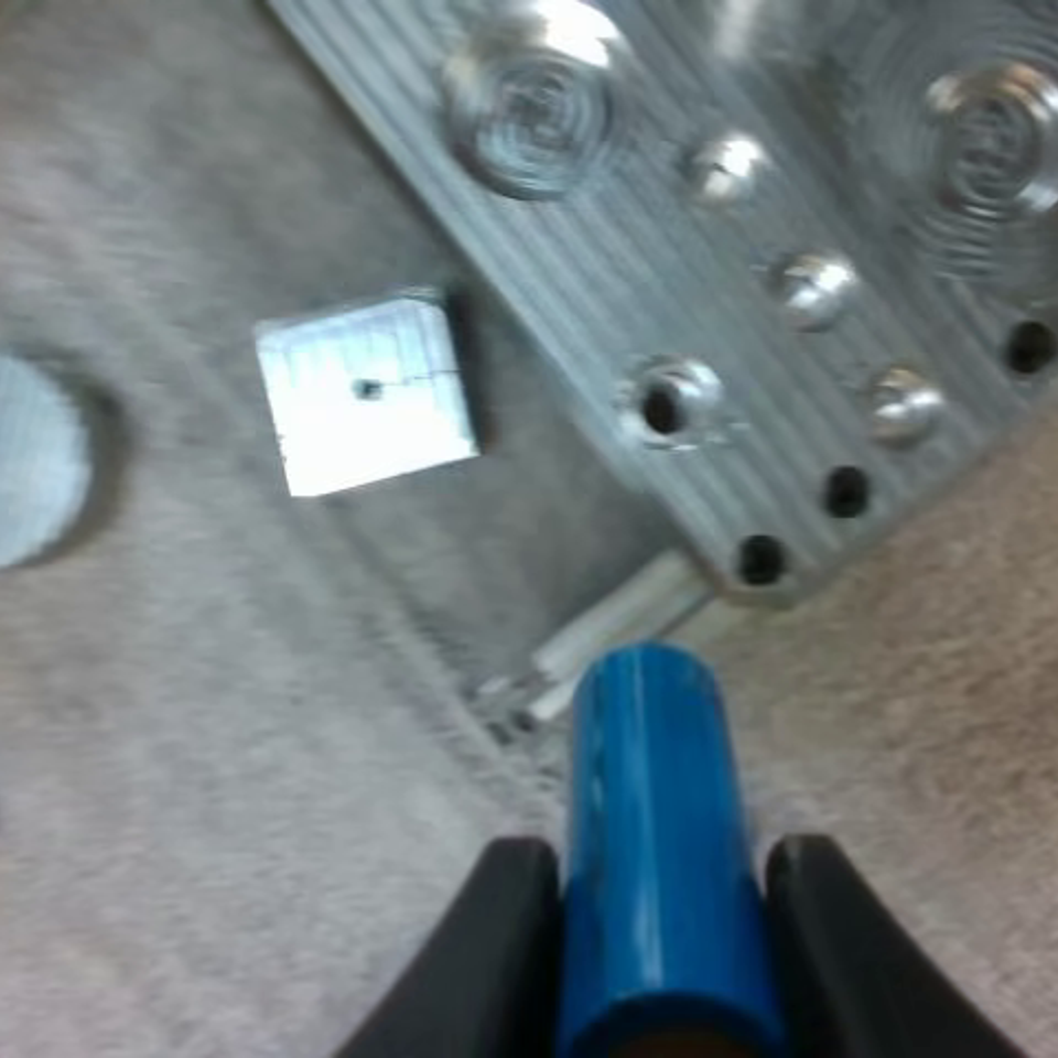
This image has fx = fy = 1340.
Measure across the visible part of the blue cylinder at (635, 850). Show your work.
Real size: about 1.5 cm
Opposite edges: (567, 850), (750, 850)
Size in the image = 750 - 567 = 183 px
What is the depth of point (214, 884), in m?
0.33
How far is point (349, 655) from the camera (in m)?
0.33
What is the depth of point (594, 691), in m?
0.14
